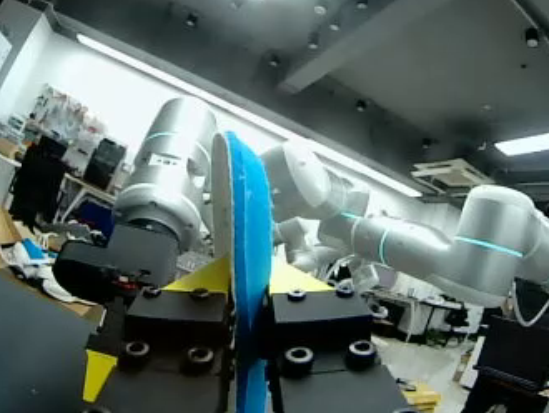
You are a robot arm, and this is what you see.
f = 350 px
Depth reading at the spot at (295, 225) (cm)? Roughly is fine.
150 cm

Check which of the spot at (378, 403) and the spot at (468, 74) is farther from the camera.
the spot at (468, 74)

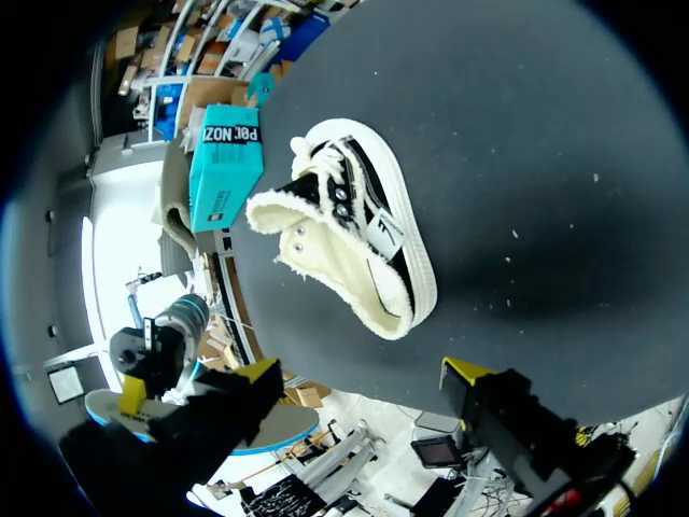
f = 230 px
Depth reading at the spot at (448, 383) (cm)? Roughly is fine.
9 cm

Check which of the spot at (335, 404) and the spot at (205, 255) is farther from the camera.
the spot at (335, 404)

